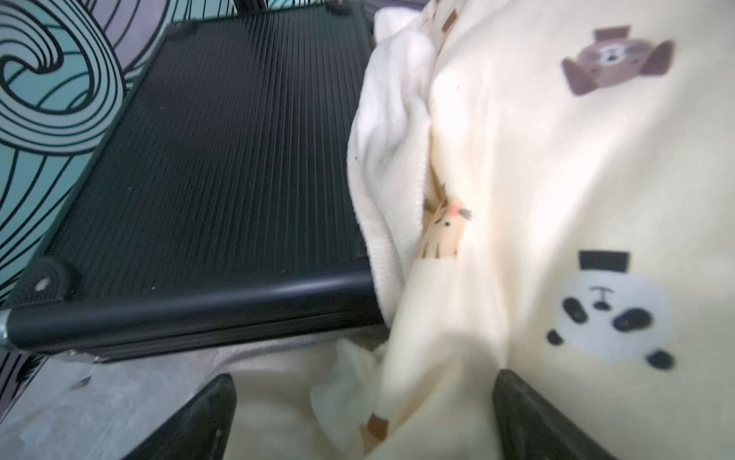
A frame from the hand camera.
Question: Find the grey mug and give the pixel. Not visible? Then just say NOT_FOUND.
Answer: NOT_FOUND

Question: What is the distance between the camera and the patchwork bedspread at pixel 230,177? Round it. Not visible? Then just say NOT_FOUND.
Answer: NOT_FOUND

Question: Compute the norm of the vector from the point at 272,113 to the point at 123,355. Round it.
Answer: Around 6 inches

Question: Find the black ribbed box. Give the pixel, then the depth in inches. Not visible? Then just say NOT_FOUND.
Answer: 218,159, 6 inches

